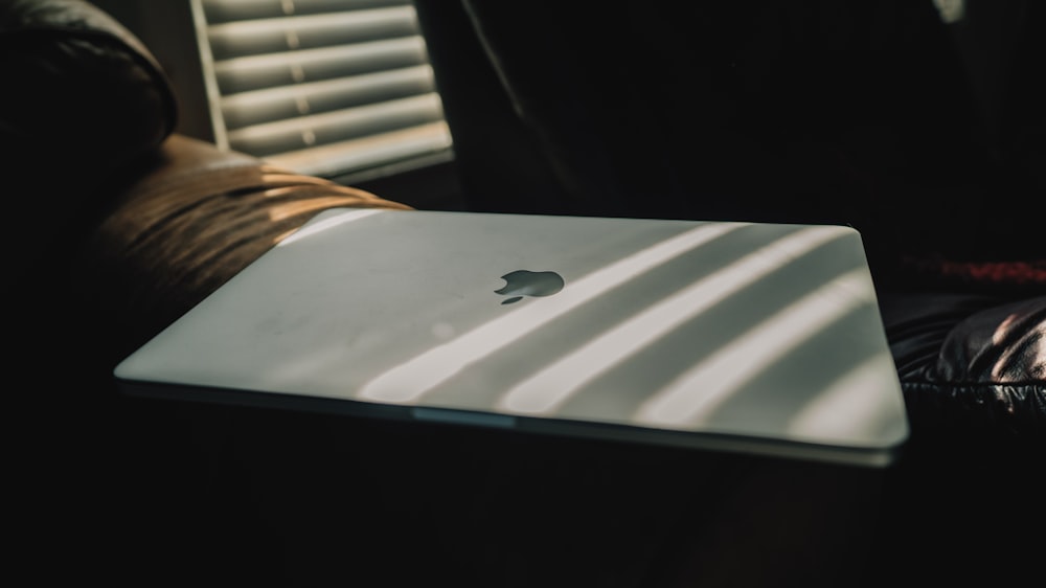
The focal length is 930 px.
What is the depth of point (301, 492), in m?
0.52
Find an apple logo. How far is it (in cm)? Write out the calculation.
Location: (529, 285)
Opposite edges: (494, 291), (562, 280)
Apparent span = √((562 − 494)² + (291 − 280)²) = 69 px
Actual span ≈ 3.5 cm
Distance from the camera = focal length × actual span ÷ apparent span = 930 × 3.5 ÷ 69 = 47.2 cm
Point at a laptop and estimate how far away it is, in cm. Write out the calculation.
Location: (553, 334)
Opposite edges: (133, 353), (886, 346)
Apparent span = √((886 − 133)² + (353 − 346)²) = 753 px
Actual span ≈ 34.9 cm
Distance from the camera = focal length × actual span ÷ apparent span = 930 × 34.9 ÷ 753 = 43.1 cm
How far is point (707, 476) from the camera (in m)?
0.48
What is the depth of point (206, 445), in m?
0.54
